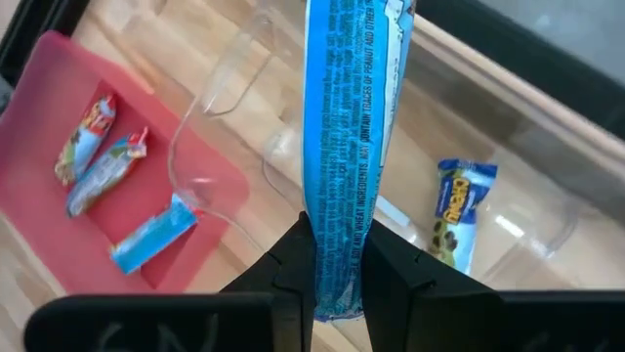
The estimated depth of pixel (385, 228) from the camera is 0.090 m.
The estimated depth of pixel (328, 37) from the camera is 0.079 m.
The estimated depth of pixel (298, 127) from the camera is 0.290 m.
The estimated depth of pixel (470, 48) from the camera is 0.243 m.
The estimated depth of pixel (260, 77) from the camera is 0.303 m.
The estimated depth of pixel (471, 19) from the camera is 0.244 m.
